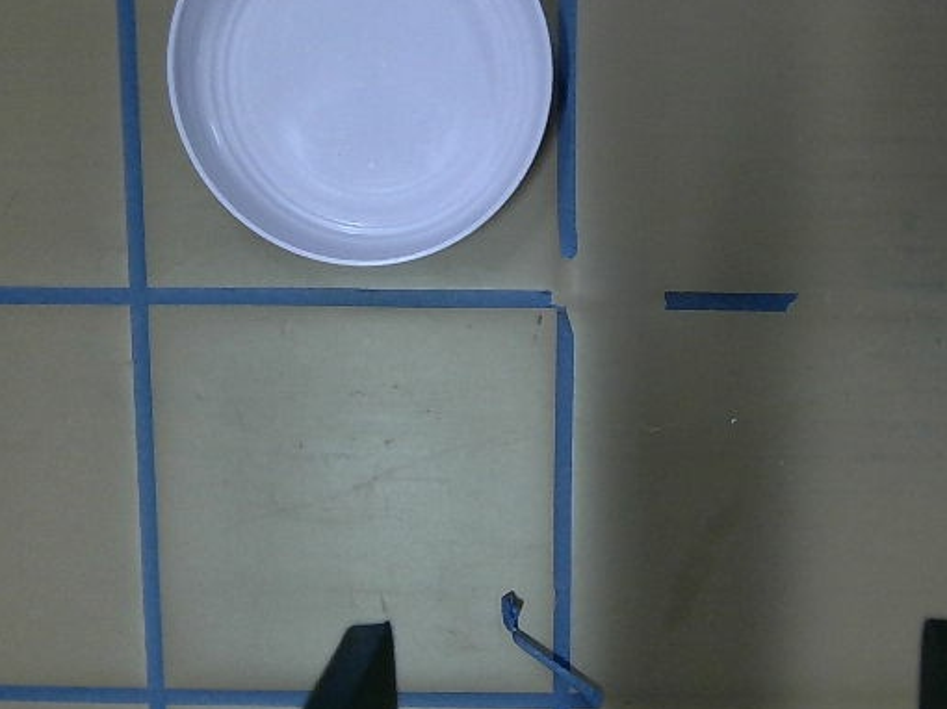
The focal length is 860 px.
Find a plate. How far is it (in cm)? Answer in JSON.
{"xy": [361, 54], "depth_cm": 46.4}
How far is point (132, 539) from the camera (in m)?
0.499
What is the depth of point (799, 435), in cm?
49.3
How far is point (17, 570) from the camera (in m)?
0.502
